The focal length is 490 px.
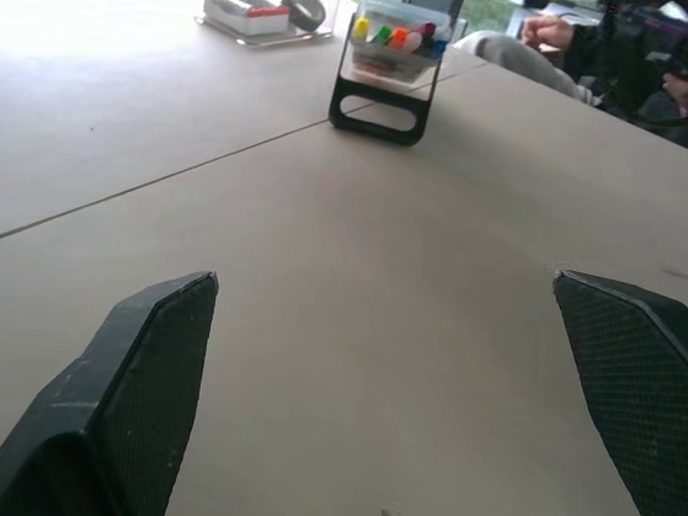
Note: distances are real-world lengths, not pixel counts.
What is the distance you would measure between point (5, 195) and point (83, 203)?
37 mm

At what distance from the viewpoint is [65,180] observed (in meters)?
0.265

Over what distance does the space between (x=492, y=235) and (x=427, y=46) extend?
0.152 m

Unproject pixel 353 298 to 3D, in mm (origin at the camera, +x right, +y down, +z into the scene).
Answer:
(5, 21, 246)

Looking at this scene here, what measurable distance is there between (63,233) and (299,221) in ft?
0.401

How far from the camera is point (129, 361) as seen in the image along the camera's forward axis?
0.064 meters

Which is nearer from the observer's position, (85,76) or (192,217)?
(192,217)

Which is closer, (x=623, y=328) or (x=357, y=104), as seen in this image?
(x=623, y=328)

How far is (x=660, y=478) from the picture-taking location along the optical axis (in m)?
0.068

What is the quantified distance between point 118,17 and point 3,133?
0.247m

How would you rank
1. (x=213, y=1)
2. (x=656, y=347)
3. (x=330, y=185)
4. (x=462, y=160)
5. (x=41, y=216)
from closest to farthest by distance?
(x=656, y=347) → (x=41, y=216) → (x=330, y=185) → (x=462, y=160) → (x=213, y=1)

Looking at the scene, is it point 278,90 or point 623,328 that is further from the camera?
point 278,90

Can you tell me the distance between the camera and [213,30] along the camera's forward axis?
19.80 inches

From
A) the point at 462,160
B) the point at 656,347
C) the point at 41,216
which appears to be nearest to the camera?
the point at 656,347

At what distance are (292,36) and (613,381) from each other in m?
0.524

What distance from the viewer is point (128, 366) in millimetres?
64

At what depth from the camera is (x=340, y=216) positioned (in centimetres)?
29.9

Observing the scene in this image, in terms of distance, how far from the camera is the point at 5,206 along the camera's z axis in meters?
0.240

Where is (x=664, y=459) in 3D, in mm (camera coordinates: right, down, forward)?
(45, 28, 68)

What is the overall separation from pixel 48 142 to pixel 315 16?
35.4 cm

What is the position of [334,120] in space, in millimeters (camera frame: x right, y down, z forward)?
(-8, -109, 387)

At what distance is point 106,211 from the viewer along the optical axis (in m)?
0.253

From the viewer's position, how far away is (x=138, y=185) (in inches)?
10.88
